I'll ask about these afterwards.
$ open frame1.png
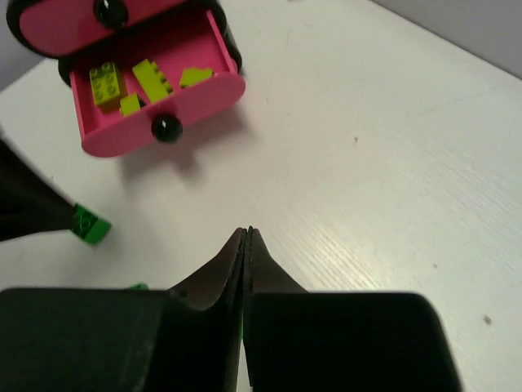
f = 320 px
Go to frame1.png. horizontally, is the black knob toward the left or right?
left
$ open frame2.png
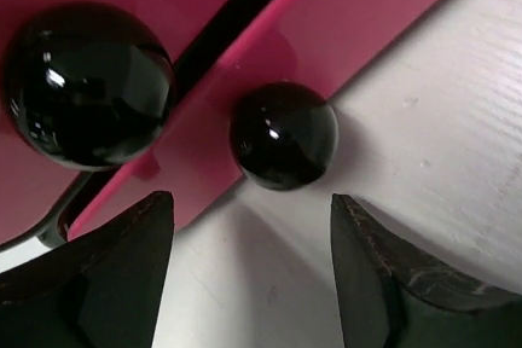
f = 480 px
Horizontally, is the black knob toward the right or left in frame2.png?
left
